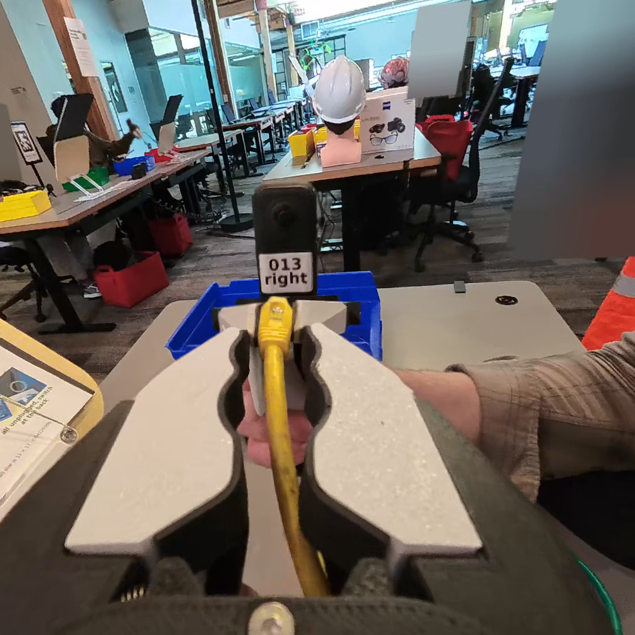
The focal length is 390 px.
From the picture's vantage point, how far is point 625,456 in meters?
0.360

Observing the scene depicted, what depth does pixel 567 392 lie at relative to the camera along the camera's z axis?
0.351 meters

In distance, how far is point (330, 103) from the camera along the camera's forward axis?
65.81 inches

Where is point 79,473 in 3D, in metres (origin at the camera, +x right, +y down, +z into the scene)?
(-0.046, 0.030, 0.066)

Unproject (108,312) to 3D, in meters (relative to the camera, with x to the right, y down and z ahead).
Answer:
(-1.526, -0.020, 2.613)

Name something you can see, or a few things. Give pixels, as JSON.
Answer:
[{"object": "yellow cord", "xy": [279, 424]}]

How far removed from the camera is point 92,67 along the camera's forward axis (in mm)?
3871

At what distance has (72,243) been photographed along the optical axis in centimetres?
268.3

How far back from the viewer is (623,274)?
52.77 inches

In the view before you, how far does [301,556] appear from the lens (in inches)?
3.52

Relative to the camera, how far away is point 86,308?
8.842 ft
